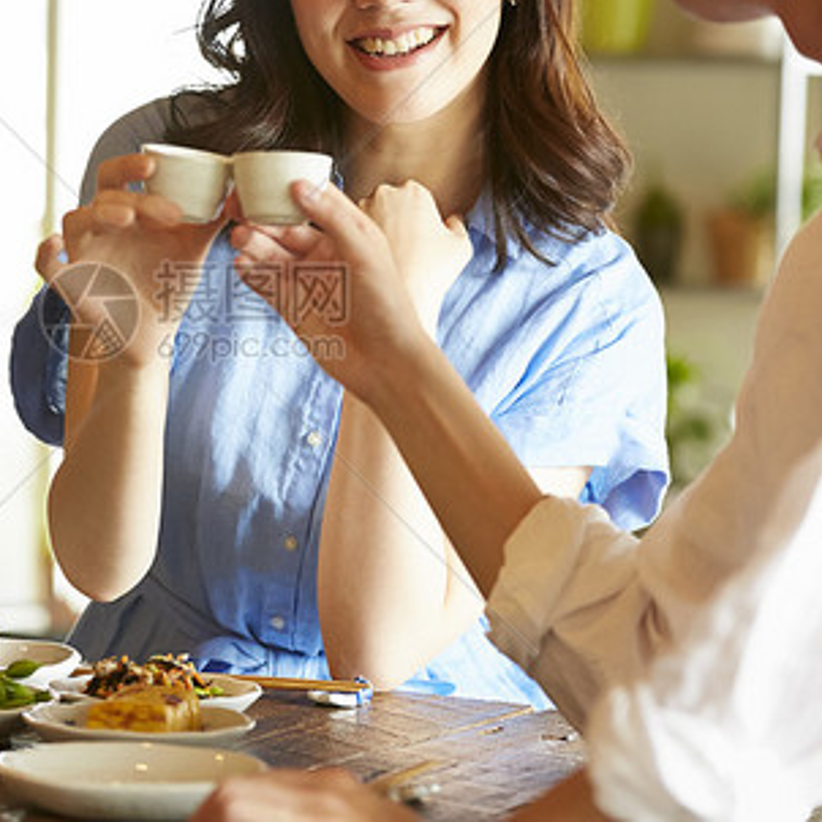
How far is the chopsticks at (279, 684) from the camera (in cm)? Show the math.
Endpoints: (210, 679), (371, 685)
Physical span ≈ 14.8 cm
Span in pixels = √((371 − 210)² + (685 − 679)²) = 161 px
Focal length ≈ 1870 px
Depth = focal length × physical span ÷ span in pixels = 1870 × 14.8 ÷ 161 = 171.9 cm
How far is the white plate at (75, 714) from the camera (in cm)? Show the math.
Endpoints: (22, 718), (255, 725)
Physical span ≈ 18.1 cm
Span in pixels = √((255 − 22)² + (725 − 718)²) = 233 px
Depth = focal length × physical span ÷ span in pixels = 1870 × 18.1 ÷ 233 = 145.3 cm
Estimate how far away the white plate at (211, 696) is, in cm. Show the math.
Endpoints: (50, 683), (262, 695)
Physical span ≈ 18.0 cm
Span in pixels = √((262 − 50)² + (695 − 683)²) = 212 px
Depth = focal length × physical span ÷ span in pixels = 1870 × 18.0 ÷ 212 = 158.8 cm
